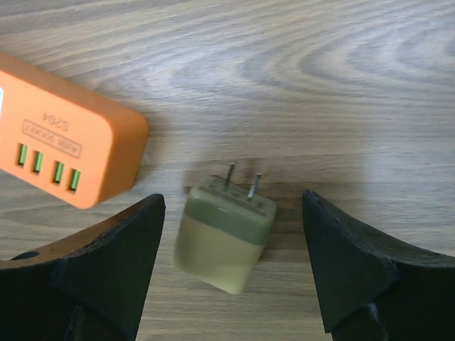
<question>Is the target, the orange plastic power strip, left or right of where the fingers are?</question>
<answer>left</answer>
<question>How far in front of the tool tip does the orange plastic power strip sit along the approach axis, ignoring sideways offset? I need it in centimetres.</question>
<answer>1.5</answer>
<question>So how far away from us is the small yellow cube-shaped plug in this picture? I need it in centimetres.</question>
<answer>12.8</answer>
